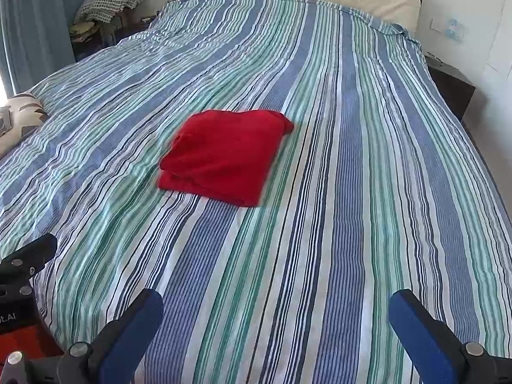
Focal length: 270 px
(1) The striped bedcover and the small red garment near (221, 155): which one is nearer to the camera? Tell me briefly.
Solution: Pretty sure it's the striped bedcover.
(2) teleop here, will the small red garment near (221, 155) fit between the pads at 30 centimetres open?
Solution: Yes
